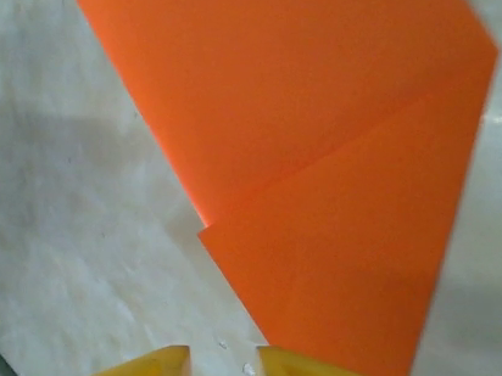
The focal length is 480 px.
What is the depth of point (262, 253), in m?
0.146
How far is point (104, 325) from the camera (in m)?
0.254
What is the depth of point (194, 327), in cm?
19.8
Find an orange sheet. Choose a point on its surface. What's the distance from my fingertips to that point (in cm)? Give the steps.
Where the fingertips would meet: pixel (224, 369), depth ≈ 9.3 cm
Orange sheet: pixel (289, 40), depth ≈ 13.7 cm
Ahead = object depth - fingertip depth = 13.7 - 9.3 = 4.4 cm
Right of the fingertips ≈ 1.9 cm
Down from the fingertips ≈ -7.8 cm
Total distance = sqrt(ahead^2 + right^2 + down^2) = sqrt(4.4^2 + 1.9^2 + (-7.8)^2) = 9.2 cm
